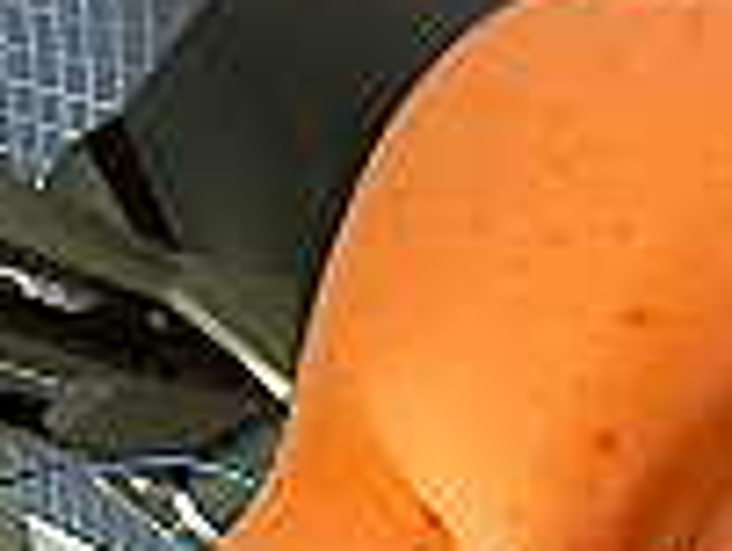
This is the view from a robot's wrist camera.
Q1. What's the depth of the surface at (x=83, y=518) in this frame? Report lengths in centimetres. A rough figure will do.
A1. 121cm.

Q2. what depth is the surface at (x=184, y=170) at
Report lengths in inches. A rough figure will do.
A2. 22in.

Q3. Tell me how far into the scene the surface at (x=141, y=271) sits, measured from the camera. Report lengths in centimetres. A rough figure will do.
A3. 34cm.

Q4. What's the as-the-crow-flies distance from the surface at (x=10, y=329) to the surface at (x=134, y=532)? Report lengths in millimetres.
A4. 986mm.

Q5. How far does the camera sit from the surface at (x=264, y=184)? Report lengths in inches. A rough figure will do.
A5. 20in.

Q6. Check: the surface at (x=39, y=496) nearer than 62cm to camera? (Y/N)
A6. N.

